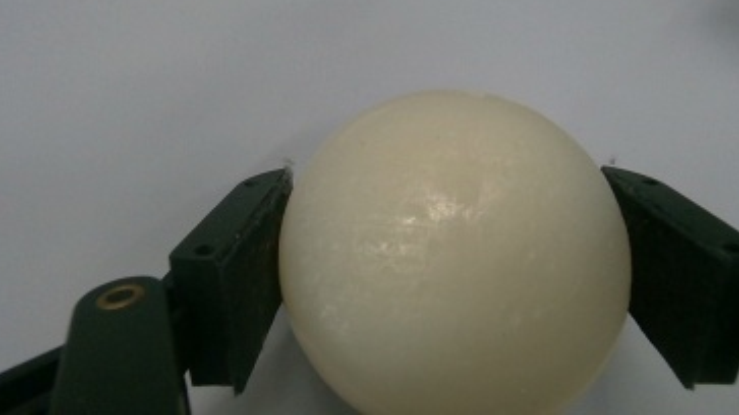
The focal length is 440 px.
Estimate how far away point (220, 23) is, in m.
0.14
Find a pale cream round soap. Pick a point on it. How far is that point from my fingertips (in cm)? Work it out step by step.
Where the fingertips would meet: at (436, 200), depth: about 11.4 cm
Pale cream round soap: at (455, 247), depth: about 6.9 cm
Ahead = object depth - fingertip depth = 6.9 - 11.4 = -4.5 cm
Right of the fingertips: about -0.1 cm
Down from the fingertips: about 0.4 cm
Distance = sqrt(ahead^2 + right^2 + down^2) = sqrt((-4.5)^2 + (-0.1)^2 + 0.4^2) = 4.5 cm
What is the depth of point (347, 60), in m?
0.14
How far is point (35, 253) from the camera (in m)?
0.11
